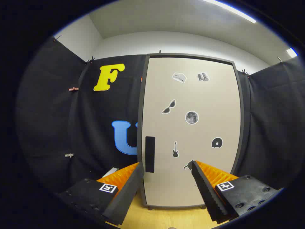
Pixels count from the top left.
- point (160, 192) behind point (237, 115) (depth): 4.1cm
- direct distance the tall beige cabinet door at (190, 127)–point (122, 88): 72.2cm
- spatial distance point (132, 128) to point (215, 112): 62.5cm
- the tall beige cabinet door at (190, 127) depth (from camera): 30.5cm
